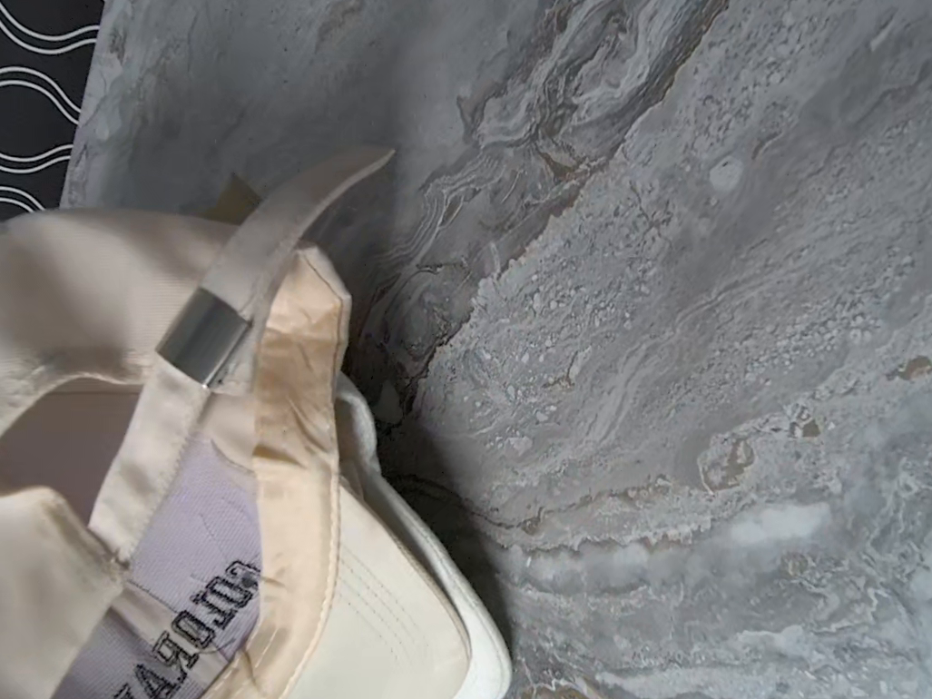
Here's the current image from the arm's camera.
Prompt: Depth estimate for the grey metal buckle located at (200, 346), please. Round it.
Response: Approx. 17 centimeters

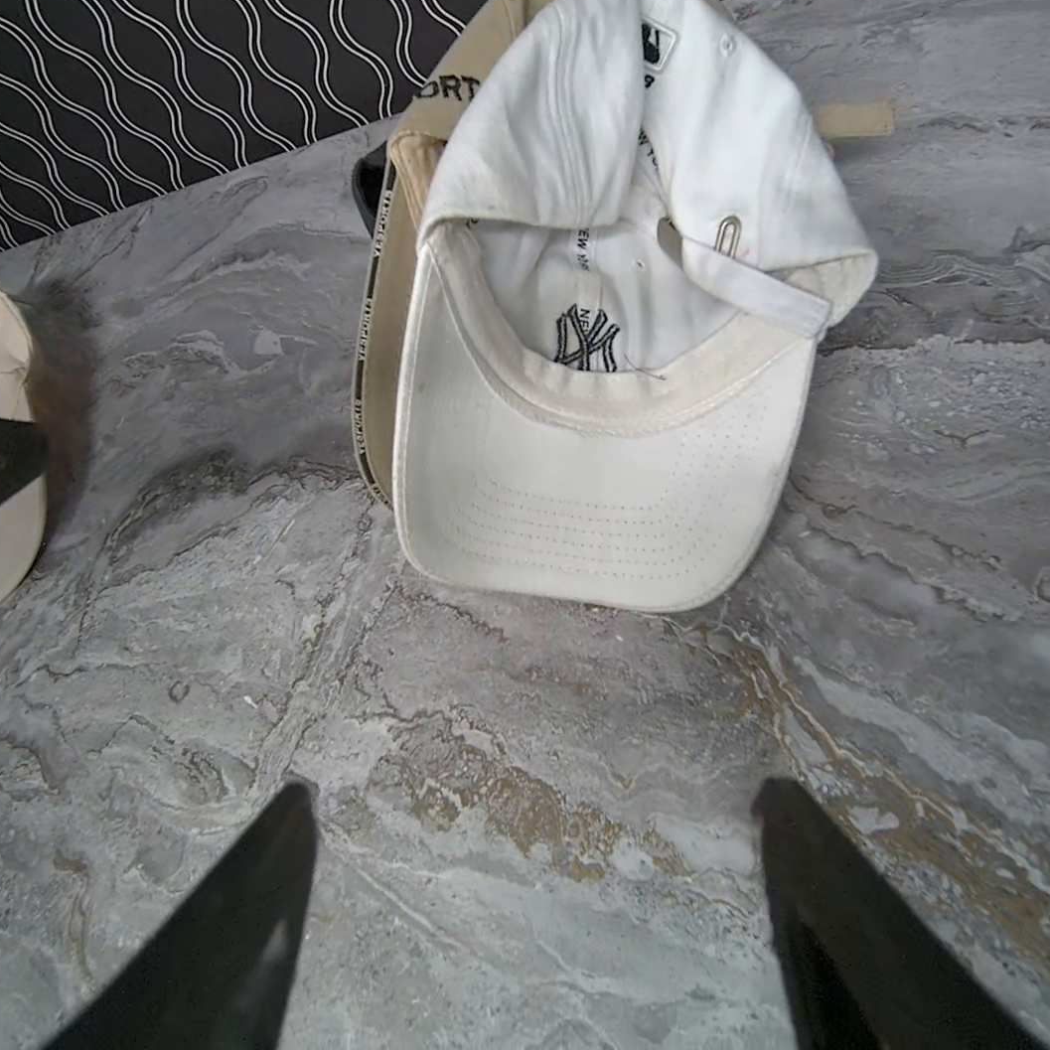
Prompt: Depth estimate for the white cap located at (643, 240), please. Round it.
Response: Approx. 34 centimeters

